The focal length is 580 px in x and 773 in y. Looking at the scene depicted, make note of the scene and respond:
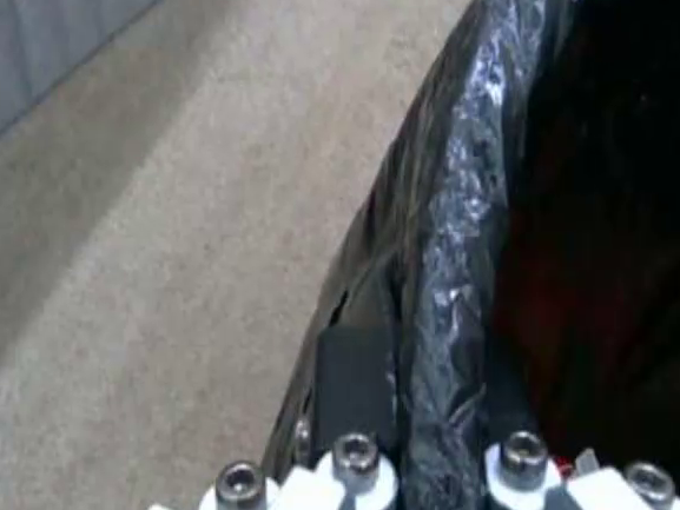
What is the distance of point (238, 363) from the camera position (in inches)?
17.25

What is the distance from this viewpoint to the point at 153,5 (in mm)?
594

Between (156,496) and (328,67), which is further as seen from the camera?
(328,67)

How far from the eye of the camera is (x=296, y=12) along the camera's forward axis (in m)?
0.615

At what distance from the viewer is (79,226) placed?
18.91 inches

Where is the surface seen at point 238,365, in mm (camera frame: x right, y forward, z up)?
(-77, 437, -64)

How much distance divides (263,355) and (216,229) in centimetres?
9.9

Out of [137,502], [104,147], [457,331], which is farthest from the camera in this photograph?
[104,147]

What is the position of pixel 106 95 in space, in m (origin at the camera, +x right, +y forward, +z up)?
(-0.215, 0.542, 0.109)

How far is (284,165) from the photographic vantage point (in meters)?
0.525

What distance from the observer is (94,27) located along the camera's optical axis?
543 mm

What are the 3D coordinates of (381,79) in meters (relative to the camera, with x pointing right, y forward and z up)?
(0.042, 0.583, 0.130)

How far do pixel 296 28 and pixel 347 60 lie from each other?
0.060 m

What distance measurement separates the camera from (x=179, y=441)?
408mm

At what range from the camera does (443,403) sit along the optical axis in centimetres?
9.6

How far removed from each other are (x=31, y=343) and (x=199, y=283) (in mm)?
129

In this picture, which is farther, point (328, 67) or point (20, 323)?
point (328, 67)

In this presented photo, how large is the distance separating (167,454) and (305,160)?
0.230m

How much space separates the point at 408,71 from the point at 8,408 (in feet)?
1.376

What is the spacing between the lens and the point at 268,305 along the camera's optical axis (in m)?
0.462

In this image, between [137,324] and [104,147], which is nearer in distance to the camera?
[137,324]

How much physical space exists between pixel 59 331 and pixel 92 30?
224mm

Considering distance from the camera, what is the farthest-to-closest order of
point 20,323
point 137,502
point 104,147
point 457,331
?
point 104,147 > point 20,323 > point 137,502 > point 457,331
